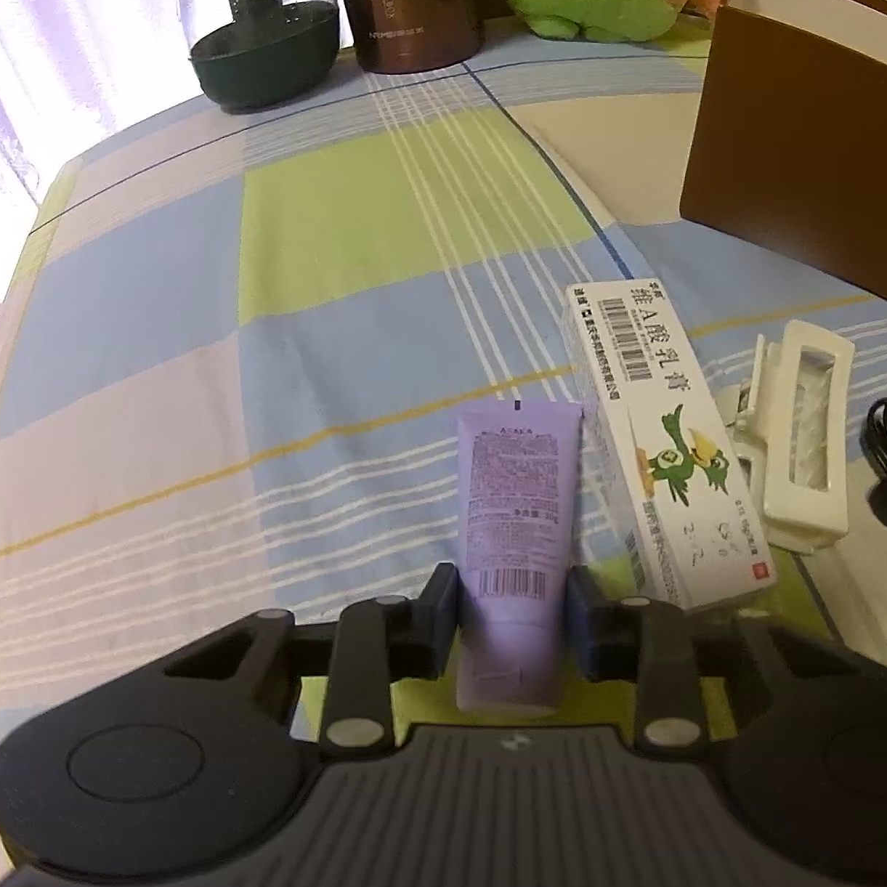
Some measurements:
Prompt: I'm trying to tell which is farther from the camera, the green plush toy or the cloth.
Response: the green plush toy

Prompt: I want to know how far the dark green bowl is from the camera. [cm]
Response: approx. 28.3 centimeters

Prompt: Width across the purple tube, please. [cm]
Response: approx. 3.3 centimeters

Prompt: What's the distance from my viewpoint to the purple tube (cm)?
Response: approx. 16.0 centimeters

Prompt: The purple tube @ (x=516, y=493) to the brown jar @ (x=421, y=28), how far (cm)?
Response: approx. 36.7 centimeters

